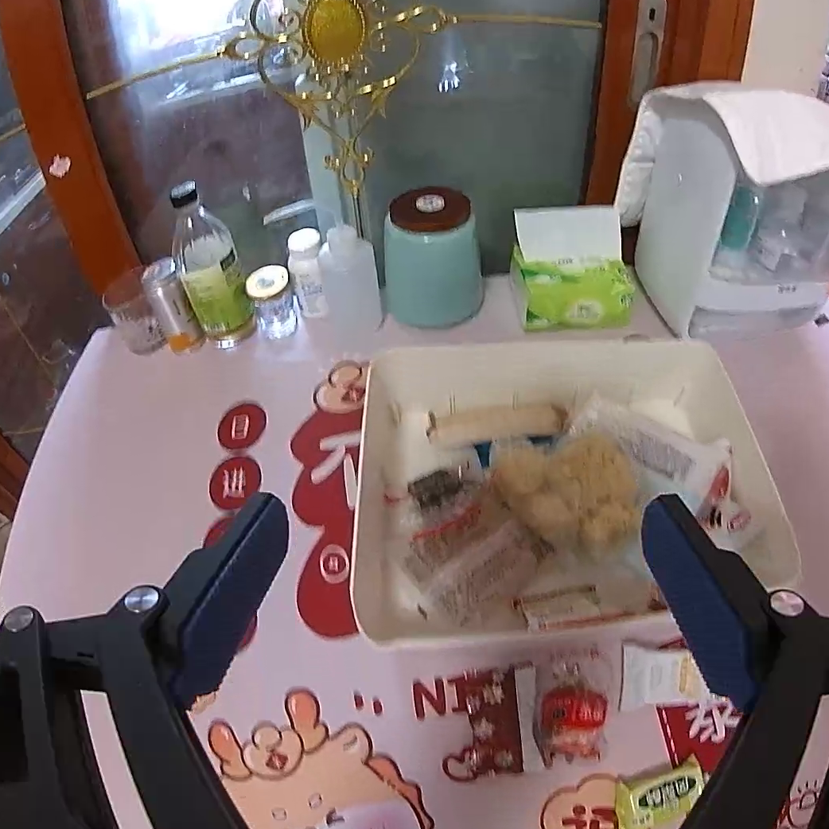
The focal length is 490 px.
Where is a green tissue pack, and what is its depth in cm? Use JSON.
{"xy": [570, 279], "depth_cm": 52.3}
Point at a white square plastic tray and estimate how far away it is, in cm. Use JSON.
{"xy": [676, 383], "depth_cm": 45.4}
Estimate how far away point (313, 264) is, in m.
0.514
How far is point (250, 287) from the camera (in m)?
0.525
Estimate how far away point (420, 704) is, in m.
0.294
